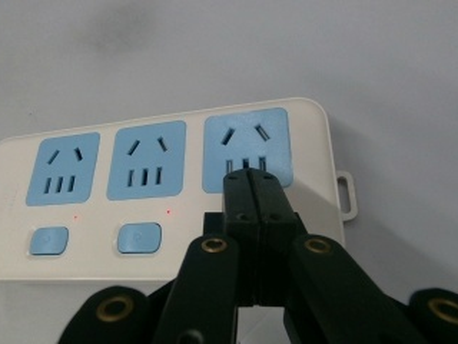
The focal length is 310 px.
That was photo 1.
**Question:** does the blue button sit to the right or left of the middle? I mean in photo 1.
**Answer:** Left.

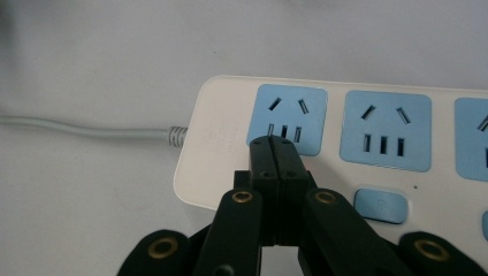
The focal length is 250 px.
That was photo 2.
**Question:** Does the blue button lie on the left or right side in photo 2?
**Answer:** Right.

